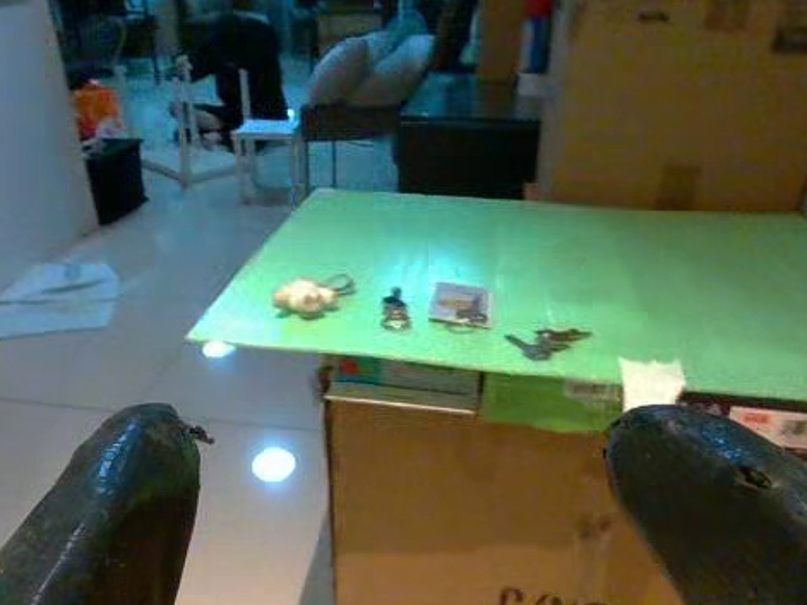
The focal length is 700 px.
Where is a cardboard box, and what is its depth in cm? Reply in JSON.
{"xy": [545, 592], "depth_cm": 68.4}
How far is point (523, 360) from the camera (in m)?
0.51
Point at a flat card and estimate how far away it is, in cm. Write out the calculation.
Location: (461, 304)
Edge pixels: (430, 301), (489, 308)
Apparent size = √((489 − 430)² + (308 − 301)²) = 59 px
True size ≈ 5.1 cm
Distance from the camera = focal length × true size ÷ apparent size = 700 × 5.1 ÷ 59 = 60.5 cm
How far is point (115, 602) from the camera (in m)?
0.07
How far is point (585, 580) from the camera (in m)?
0.66
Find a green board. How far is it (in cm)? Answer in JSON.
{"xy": [646, 283], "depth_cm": 64.5}
